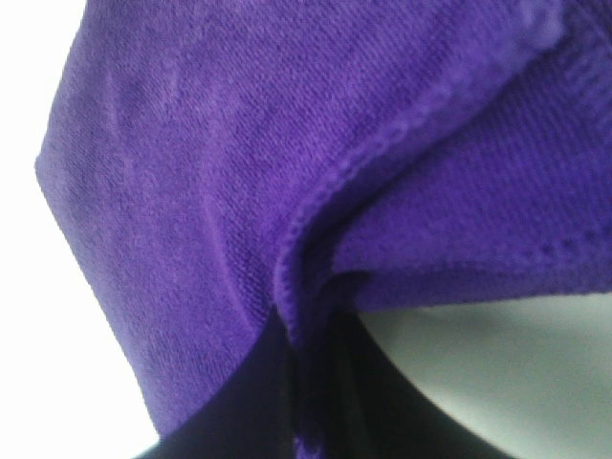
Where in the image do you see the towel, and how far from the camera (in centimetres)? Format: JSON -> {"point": [287, 143], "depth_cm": 11}
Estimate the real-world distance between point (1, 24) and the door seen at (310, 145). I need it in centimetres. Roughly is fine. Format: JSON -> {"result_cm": null}
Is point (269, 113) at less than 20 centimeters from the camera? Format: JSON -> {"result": true}
